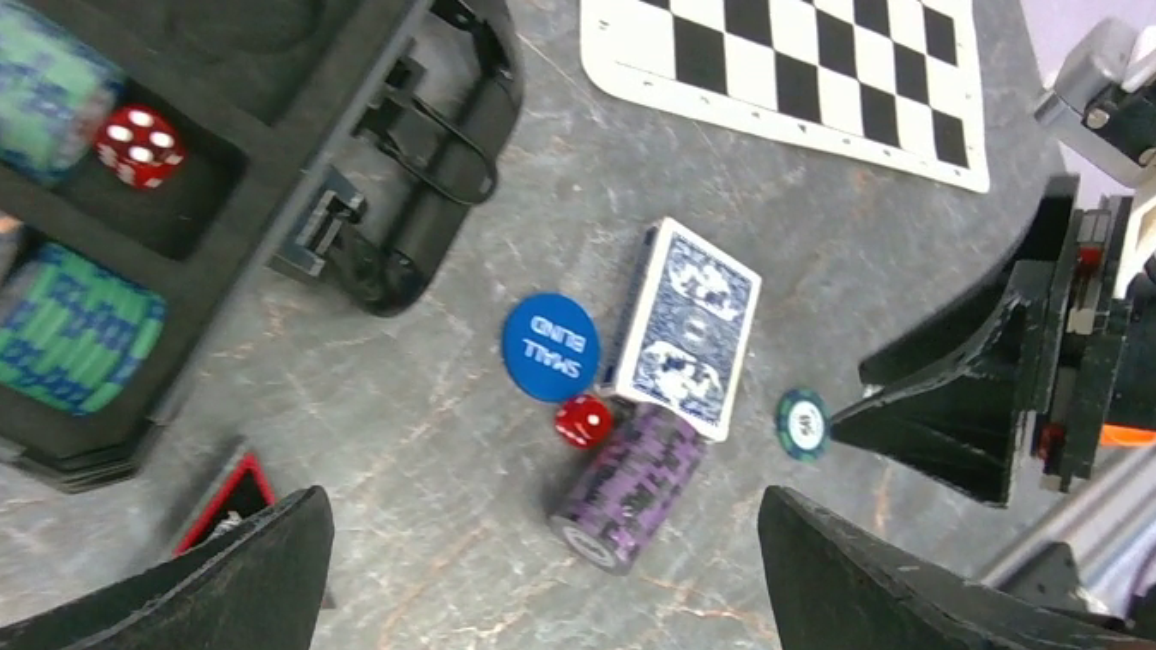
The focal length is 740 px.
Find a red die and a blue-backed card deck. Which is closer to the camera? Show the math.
Red die: pixel (139, 150), depth ~ 21.5 cm
Blue-backed card deck: pixel (676, 364), depth ~ 34.5 cm
Comparison: 21.5 < 34.5
Answer: red die
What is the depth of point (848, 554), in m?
0.106
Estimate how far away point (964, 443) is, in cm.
29.5
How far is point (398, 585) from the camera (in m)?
0.290
